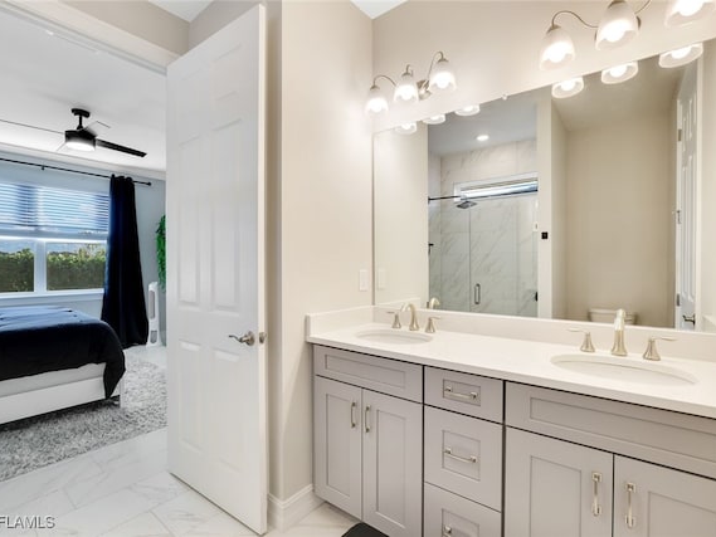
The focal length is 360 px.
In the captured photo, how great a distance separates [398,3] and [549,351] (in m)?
2.01

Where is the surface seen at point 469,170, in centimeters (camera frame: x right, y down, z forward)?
(60, -52, 192)

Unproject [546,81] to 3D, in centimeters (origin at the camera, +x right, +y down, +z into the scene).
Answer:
(85, -85, 162)

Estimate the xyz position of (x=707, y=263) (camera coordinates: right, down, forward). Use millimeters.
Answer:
(1269, -19, 1280)

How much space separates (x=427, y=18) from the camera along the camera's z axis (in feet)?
6.45

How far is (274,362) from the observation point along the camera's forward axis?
170 cm

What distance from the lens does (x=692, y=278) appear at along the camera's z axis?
4.34 feet

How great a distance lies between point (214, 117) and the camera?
180 cm

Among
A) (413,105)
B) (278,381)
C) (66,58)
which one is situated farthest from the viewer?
(66,58)

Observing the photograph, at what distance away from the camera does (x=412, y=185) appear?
2174 mm

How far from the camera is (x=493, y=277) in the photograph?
70.9 inches

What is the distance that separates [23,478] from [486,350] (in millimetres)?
2624

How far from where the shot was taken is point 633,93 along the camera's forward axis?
1.43 meters

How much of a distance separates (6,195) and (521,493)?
602 centimetres

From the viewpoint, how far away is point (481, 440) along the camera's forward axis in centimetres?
125

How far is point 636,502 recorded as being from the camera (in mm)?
977

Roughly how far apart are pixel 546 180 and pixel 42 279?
593 centimetres

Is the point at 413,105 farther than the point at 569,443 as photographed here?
Yes

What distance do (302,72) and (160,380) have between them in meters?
3.41

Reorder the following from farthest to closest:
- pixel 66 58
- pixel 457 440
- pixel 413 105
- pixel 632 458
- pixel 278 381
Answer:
pixel 66 58 → pixel 413 105 → pixel 278 381 → pixel 457 440 → pixel 632 458

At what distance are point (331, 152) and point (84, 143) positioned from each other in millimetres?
2857

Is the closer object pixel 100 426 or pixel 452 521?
pixel 452 521

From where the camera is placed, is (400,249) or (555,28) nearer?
(555,28)
